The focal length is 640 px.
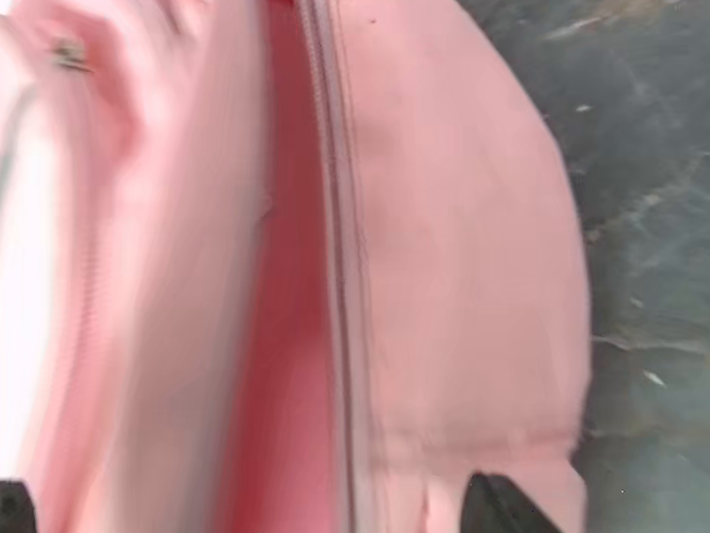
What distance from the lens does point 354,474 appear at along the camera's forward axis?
0.449ft

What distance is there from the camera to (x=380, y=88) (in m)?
0.14

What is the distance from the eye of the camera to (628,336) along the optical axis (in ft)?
0.59

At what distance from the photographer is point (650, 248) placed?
17.7 cm

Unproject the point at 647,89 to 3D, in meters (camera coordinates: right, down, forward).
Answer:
(0.074, -0.044, 0.176)

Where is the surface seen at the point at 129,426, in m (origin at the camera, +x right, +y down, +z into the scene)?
(-0.045, 0.029, 0.127)

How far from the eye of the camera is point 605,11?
0.591 feet

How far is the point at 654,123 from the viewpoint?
175mm

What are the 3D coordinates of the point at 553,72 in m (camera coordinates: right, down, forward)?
(0.055, -0.053, 0.188)

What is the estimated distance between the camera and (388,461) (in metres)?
0.14

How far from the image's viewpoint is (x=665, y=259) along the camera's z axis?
0.17 meters

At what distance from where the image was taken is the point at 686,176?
172 millimetres
